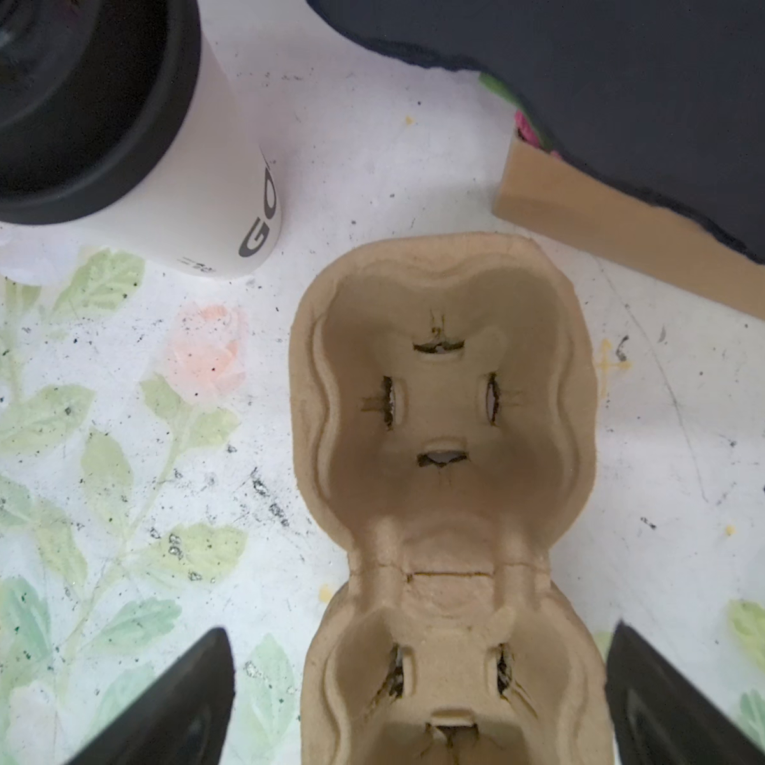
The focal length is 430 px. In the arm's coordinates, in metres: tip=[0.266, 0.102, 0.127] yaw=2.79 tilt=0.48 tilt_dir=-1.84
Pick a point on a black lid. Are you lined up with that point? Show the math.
Black lid: at (25, 102)
Spot straight below the gripper: (429, 557)
Offset right in the image ~ -0.089 m
Offset up in the image ~ 0.111 m
Image right, in the arm's axes = (cos(yaw), sin(yaw)) = (cos(2.79), sin(2.79)) = (-0.939, 0.344)
Image up, in the arm's axes = (-sin(yaw), cos(yaw)) = (-0.344, -0.939)
Move = offset right * image right + offset up * image up = -0.089 * (-0.939, 0.344) + 0.111 * (-0.344, -0.939) = (0.045, -0.135) m
Target = tip + move = (0.266, 0.102) + (0.045, -0.135) = (0.311, -0.033) m
Distance to move = sqrt(0.045**2 + (-0.135)**2) = 0.142 m
Lined up (within 0.02 m)? 0.142 >= 0.02, so no
